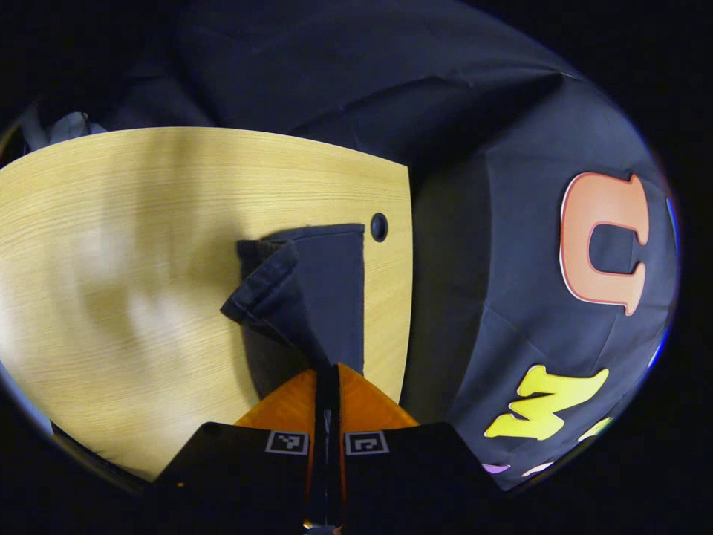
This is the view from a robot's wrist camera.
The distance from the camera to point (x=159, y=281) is 160 millimetres.
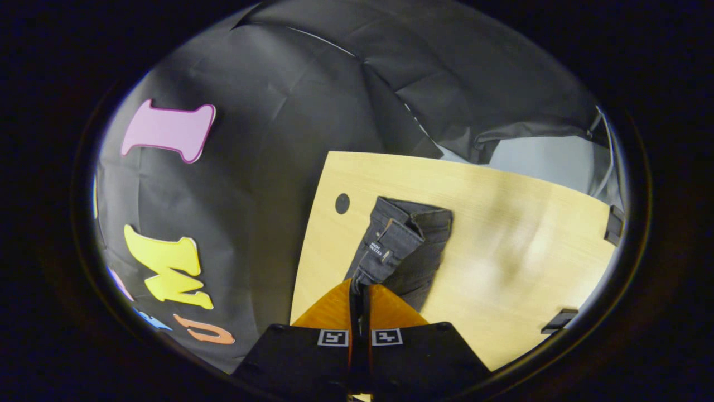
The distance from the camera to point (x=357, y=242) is 396 millimetres.
